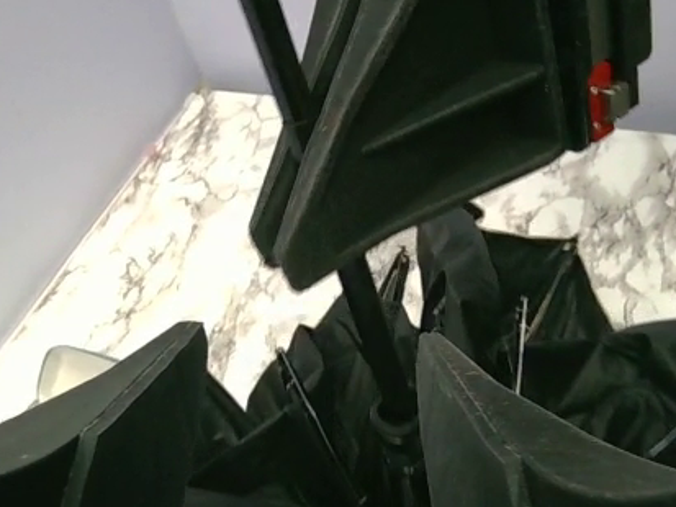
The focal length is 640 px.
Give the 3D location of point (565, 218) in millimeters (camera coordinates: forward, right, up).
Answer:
(674, 238, 37)

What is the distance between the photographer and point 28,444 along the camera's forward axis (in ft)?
0.259

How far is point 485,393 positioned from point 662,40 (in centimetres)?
71.9

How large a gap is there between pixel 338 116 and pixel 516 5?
5.0 cm

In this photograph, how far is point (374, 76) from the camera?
0.146 meters

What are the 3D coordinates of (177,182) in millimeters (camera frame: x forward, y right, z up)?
(819, -205, 91)

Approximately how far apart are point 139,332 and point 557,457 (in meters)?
0.643

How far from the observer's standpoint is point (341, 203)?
159mm

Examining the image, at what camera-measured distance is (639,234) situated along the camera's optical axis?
2.116ft

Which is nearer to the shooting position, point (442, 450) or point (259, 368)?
point (442, 450)

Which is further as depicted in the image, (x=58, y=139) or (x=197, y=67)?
(x=197, y=67)

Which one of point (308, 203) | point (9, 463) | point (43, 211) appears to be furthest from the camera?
point (43, 211)

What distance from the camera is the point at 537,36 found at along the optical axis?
0.499 ft

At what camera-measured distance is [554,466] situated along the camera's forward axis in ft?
0.237

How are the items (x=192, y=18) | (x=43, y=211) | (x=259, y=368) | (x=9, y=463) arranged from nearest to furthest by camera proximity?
1. (x=9, y=463)
2. (x=259, y=368)
3. (x=43, y=211)
4. (x=192, y=18)

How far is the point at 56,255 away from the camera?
75.6 cm

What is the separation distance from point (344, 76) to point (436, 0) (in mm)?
28

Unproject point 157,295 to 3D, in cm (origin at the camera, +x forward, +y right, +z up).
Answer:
(70.3, -19.8, -4.6)

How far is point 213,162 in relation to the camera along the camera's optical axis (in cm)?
83.4

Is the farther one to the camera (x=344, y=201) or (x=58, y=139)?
(x=58, y=139)

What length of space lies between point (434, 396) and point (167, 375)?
0.162 ft

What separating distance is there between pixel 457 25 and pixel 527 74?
0.069 ft

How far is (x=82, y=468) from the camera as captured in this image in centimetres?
7.8
